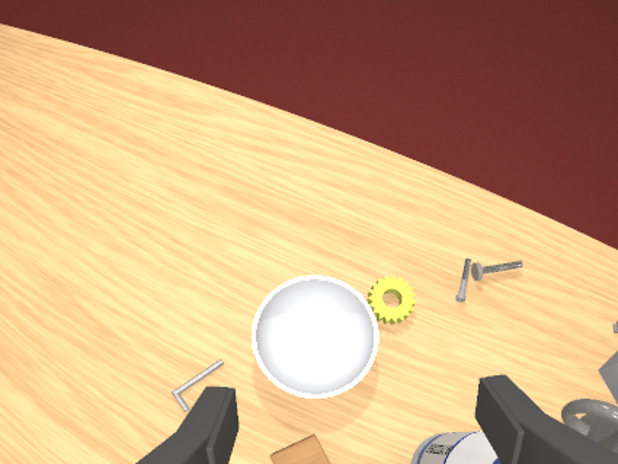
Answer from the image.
1. Tell me the distance from the viewpoint to the bowl located at <314, 336>.
30.7 centimetres
2. How far from the camera would you say the bolt located at <464, 280> is?
32.5 centimetres
3. how far the gear located at <396, 290> from the bowl located at <314, 336>
6.8 centimetres
